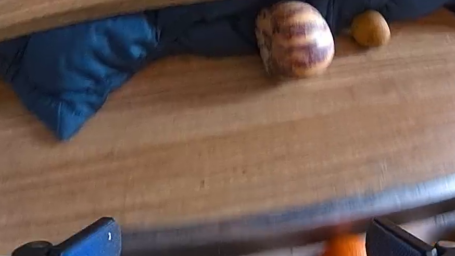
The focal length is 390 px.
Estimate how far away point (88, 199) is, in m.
0.21
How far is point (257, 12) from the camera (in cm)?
23.8
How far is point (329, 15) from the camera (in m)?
0.26
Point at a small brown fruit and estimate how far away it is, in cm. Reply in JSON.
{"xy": [370, 28], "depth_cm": 25.5}
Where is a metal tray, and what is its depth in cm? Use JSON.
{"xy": [292, 218], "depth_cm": 19.9}
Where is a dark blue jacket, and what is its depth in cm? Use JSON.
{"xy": [74, 69], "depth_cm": 22.1}
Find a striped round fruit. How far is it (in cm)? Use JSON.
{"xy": [295, 38], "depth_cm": 21.8}
